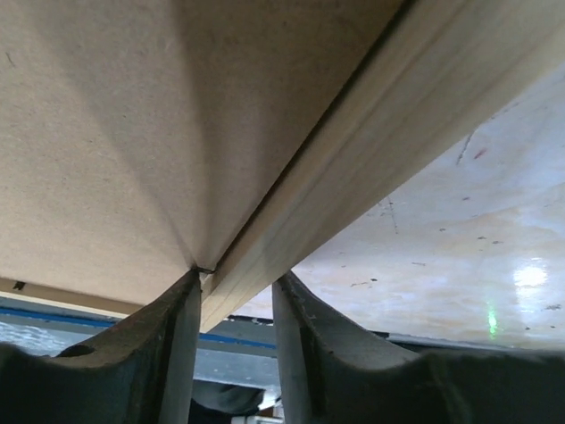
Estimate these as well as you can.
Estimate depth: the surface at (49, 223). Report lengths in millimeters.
116
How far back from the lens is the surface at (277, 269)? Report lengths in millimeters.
115
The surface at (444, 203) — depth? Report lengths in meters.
0.101
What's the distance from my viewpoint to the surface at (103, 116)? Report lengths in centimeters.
7.0
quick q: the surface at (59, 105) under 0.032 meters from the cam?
no
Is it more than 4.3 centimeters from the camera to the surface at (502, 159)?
yes
